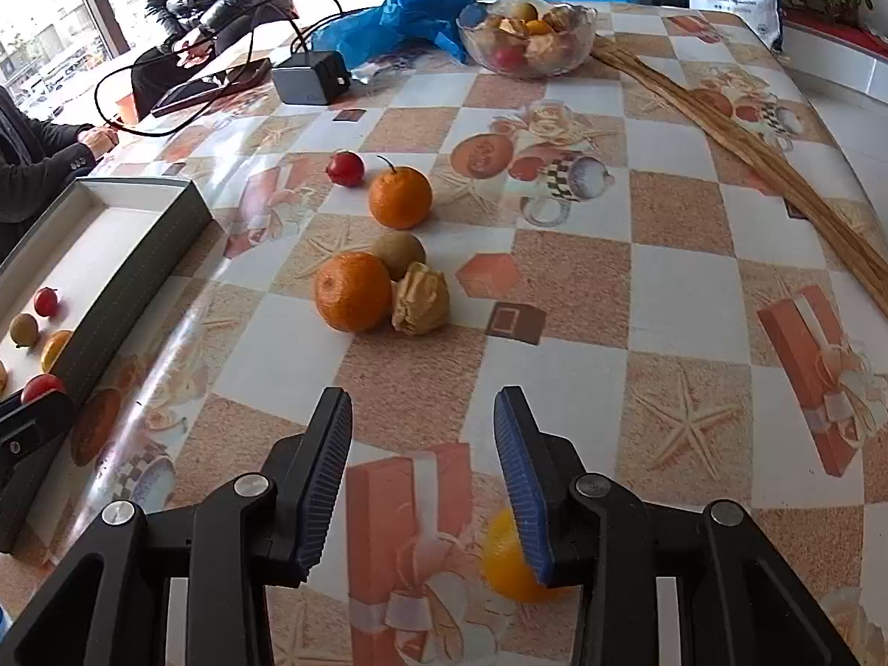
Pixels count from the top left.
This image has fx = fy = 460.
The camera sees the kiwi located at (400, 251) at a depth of 21.7 cm.
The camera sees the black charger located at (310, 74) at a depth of 36.4 cm.
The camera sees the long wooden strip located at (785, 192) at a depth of 20.9 cm.
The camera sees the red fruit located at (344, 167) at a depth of 28.4 cm.
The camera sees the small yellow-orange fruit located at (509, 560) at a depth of 11.9 cm.
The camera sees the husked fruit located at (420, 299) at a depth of 19.4 cm.
